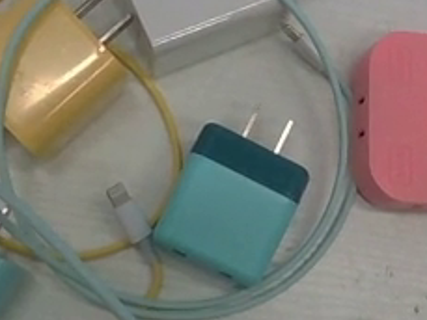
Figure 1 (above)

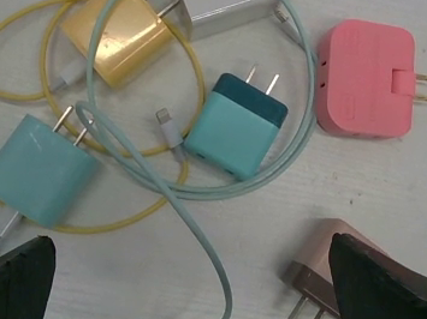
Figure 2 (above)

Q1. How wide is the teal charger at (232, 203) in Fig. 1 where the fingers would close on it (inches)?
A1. 1.6

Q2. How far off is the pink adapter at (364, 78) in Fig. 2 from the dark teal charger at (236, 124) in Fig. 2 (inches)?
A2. 3.2

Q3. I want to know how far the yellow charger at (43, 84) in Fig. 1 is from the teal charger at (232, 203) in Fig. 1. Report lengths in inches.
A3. 2.8

